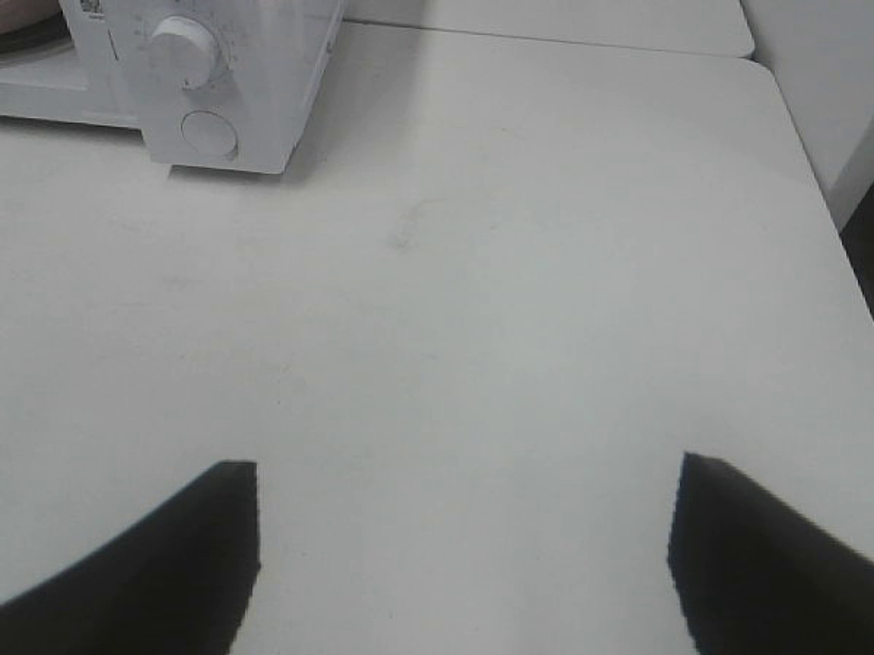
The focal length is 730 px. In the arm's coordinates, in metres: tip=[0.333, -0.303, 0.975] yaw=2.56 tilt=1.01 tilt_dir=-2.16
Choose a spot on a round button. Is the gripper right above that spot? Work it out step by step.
Round button: at (209, 134)
Going straight down, the gripper lands: below the image
Error right in the image ~ -0.162 m
Error up in the image ~ 0.350 m
Image right, in the arm's axes = (cos(yaw), sin(yaw)) = (cos(2.56), sin(2.56)) = (-0.836, 0.549)
Image up, in the arm's axes = (-sin(yaw), cos(yaw)) = (-0.549, -0.836)
Move = error right * image right + error up * image up = -0.162 * (-0.836, 0.549) + 0.350 * (-0.549, -0.836) = (-0.057, -0.382) m
Goal = tip + move = (0.333, -0.303) + (-0.057, -0.382) = (0.276, -0.685) m
Distance to move = sqrt((-0.057)**2 + (-0.382)**2) = 0.386 m
Lined up (within 0.02 m)? 0.386 >= 0.02, so no
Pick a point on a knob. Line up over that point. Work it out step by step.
Knob: at (183, 53)
Going straight down, the gripper lands: below the image
Error right in the image ~ -0.158 m
Error up in the image ~ 0.337 m
Image right, in the arm's axes = (cos(yaw), sin(yaw)) = (cos(2.56), sin(2.56)) = (-0.836, 0.549)
Image up, in the arm's axes = (-sin(yaw), cos(yaw)) = (-0.549, -0.836)
Move = error right * image right + error up * image up = -0.158 * (-0.836, 0.549) + 0.337 * (-0.549, -0.836) = (-0.053, -0.368) m
Goal = tip + move = (0.333, -0.303) + (-0.053, -0.368) = (0.280, -0.671) m
Distance to move = sqrt((-0.053)**2 + (-0.368)**2) = 0.372 m
Already lined up (within 0.02 m)? 0.372 >= 0.02, so no
